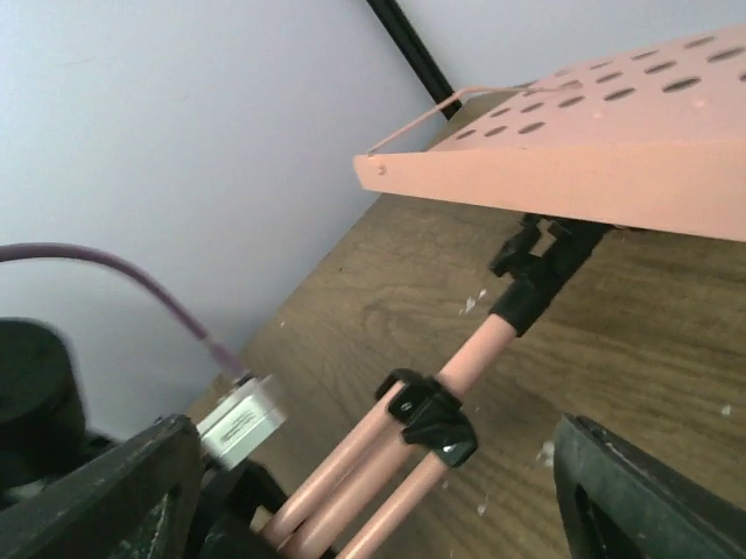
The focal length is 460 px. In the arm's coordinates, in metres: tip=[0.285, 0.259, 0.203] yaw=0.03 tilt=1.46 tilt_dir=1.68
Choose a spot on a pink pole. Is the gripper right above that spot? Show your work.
Pink pole: at (317, 535)
Where the gripper would land: below the picture
Gap right in the picture ~ -0.118 m
Gap up in the picture ~ 0.062 m
Picture right, in the arm's axes = (cos(yaw), sin(yaw)) = (cos(0.03), sin(0.03)) = (1.000, 0.030)
Picture up, in the arm's axes = (-sin(yaw), cos(yaw)) = (-0.030, 1.000)
Move = gap right * picture right + gap up * picture up = -0.118 * (1.000, 0.030) + 0.062 * (-0.030, 1.000) = (-0.120, 0.058) m
Target = tip + move = (0.285, 0.259) + (-0.120, 0.058) = (0.165, 0.317) m
Distance to move = sqrt((-0.120)**2 + 0.058**2) = 0.133 m
Lined up (within 0.02 m)? 0.133 >= 0.02, so no
